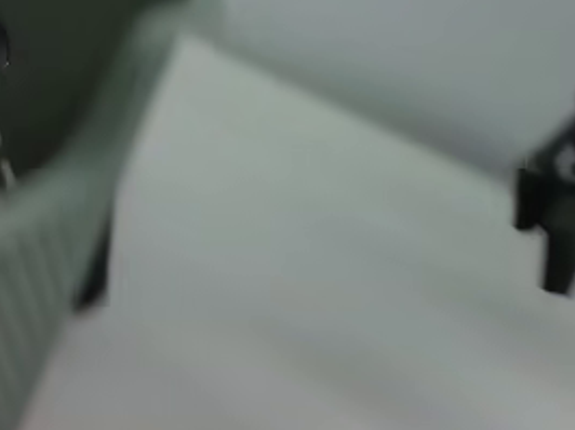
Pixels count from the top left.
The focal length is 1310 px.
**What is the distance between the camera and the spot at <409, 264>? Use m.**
Maybe 0.705 metres.

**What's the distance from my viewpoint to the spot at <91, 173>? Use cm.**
Depth: 29.7 centimetres.

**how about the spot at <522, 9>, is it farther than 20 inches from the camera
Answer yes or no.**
Yes

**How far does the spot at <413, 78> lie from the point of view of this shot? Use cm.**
About 93.1 centimetres.

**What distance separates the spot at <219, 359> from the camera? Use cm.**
That's 54.9 centimetres.

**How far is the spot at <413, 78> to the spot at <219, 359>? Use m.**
I get 0.429 metres.

